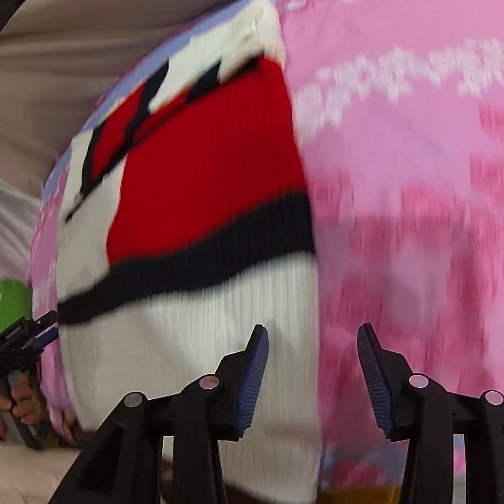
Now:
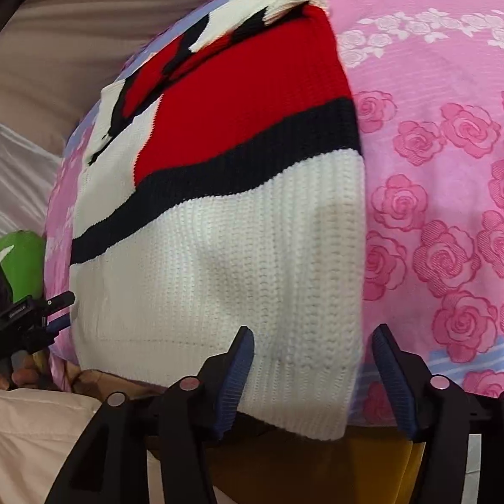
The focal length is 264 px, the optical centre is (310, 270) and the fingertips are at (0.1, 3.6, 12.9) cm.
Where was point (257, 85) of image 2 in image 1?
[212, 164]
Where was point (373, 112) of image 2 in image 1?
[329, 198]
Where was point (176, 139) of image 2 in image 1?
[143, 218]
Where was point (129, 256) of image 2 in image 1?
[114, 334]
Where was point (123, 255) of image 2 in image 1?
[109, 331]
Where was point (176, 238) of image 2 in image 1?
[153, 331]
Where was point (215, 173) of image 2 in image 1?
[179, 270]
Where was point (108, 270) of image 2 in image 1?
[95, 343]
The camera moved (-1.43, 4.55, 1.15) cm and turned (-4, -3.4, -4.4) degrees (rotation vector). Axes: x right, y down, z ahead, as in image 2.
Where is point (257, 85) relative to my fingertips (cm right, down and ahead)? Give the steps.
Same point in image 1: (212, 164)
Lens distortion: too large to triangulate
Depth by eye ≈ 16.1 cm
Right of the camera ≈ -4.0 cm
Down from the camera ≈ -13.9 cm
From the fingertips = (right, down, depth) - fingertips = (-4.0, -13.9, 16.1) - (0.1, 3.6, 12.9) = (-4.1, -17.5, 3.2) cm
Would closing now pinch that exact spot? no
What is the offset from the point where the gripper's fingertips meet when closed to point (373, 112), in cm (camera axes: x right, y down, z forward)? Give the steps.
Same point in image 1: (329, 198)
Lens distortion: too large to triangulate
Depth by eye ≈ 13.6 cm
Right of the camera ≈ 3.8 cm
Down from the camera ≈ -9.5 cm
From the fingertips = (right, down, depth) - fingertips = (3.8, -9.5, 13.6) - (0.1, 3.6, 12.9) = (3.7, -13.1, 0.7) cm
Would closing now pinch that exact spot? no
